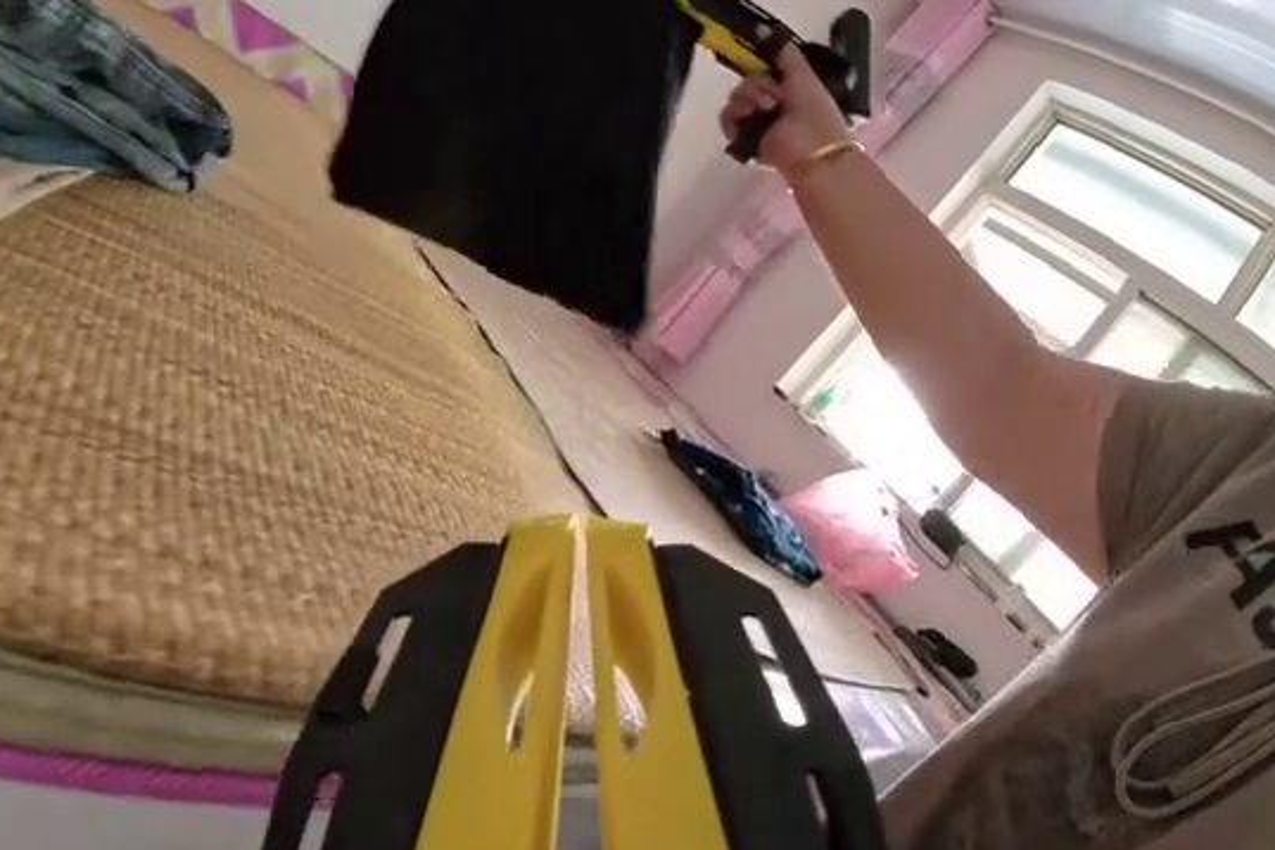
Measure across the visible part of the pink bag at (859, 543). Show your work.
Real span ≈ 32.7 cm
Edges: (826, 477), (882, 590)
Span in the image = √((882 - 826)² + (590 - 477)²) = 126 px
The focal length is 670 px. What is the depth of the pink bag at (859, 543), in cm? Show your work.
Depth = focal length · real span / span in the image = 670 · 32.7 / 126 = 173.9 cm
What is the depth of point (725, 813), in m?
0.071
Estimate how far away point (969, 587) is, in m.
1.913
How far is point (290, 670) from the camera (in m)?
0.220
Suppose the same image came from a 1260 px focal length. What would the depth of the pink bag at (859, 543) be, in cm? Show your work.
Depth = focal length · real span / span in the image = 1260 · 32.7 / 126 = 327.0 cm
